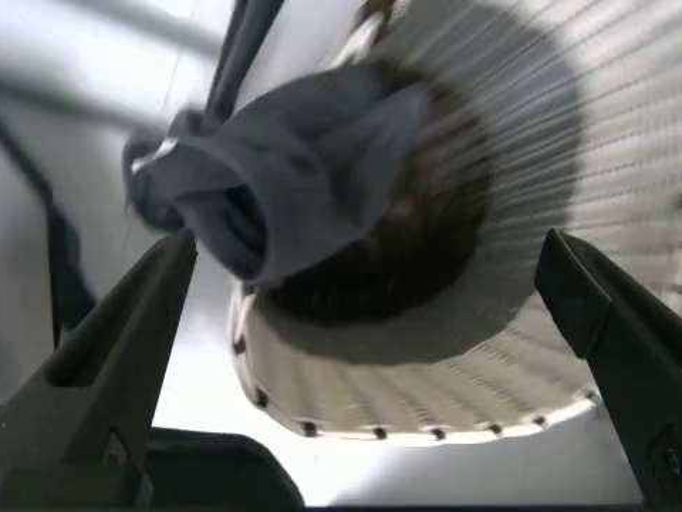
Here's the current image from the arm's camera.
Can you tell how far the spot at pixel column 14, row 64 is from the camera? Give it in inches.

22.3

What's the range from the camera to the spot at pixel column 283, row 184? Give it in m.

0.205

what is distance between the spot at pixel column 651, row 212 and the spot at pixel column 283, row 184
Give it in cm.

35.4

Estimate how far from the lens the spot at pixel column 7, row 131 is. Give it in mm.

568

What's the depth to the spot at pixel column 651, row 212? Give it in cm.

40.0

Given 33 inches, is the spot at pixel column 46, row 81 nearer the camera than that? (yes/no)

Yes.

